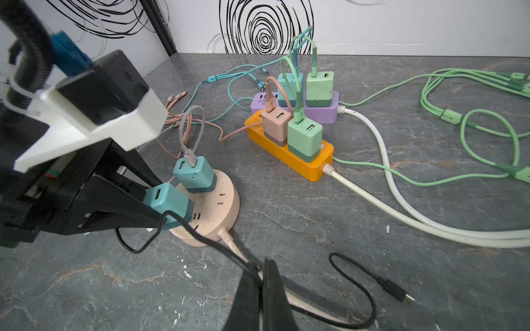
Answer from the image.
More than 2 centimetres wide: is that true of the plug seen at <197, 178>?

Yep.

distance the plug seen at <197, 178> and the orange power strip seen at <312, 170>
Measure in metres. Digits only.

0.151

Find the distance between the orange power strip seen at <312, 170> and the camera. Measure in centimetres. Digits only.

25.2

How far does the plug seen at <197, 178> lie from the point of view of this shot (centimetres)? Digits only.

23.5

